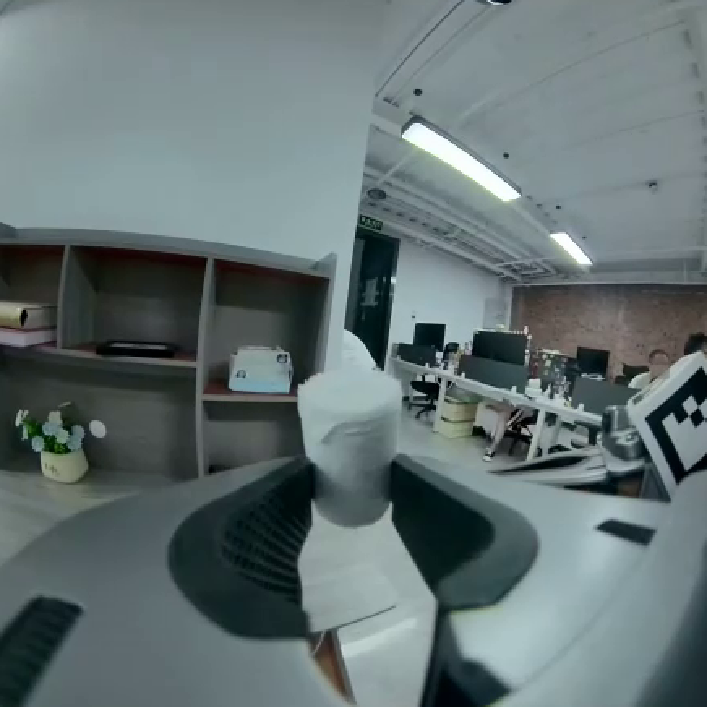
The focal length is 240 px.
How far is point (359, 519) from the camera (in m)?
0.094
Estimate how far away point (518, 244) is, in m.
3.277
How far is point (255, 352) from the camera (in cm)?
52.5
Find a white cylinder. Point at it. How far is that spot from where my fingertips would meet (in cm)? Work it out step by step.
Where the fingertips would meet: at (363, 454), depth ≈ 11.0 cm
White cylinder: at (349, 409), depth ≈ 8.6 cm
Ahead = object depth − fingertip depth = 8.6 − 11.0 = -2.4 cm
Right of the fingertips ≈ -0.7 cm
Down from the fingertips ≈ -2.9 cm
Total distance = √(ahead² + right² + down²) = √((-2.4)² + (-0.7)² + (-2.9)²) = 3.8 cm
